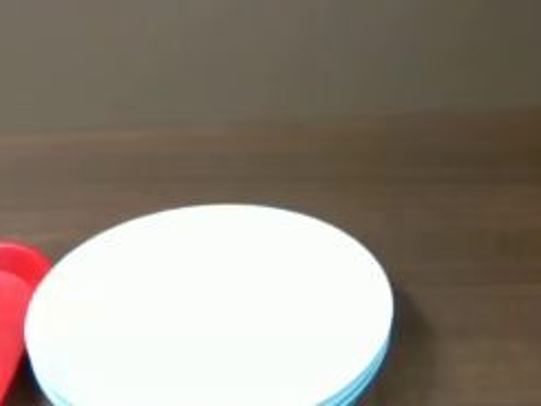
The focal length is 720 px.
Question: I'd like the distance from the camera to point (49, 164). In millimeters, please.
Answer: 564 millimeters

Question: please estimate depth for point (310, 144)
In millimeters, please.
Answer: 580 millimeters

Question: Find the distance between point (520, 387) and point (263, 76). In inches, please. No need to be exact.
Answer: 14 inches

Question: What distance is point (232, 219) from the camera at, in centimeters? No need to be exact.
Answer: 44 centimeters

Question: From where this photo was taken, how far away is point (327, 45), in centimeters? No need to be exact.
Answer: 59 centimeters

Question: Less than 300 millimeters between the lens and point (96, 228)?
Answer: No

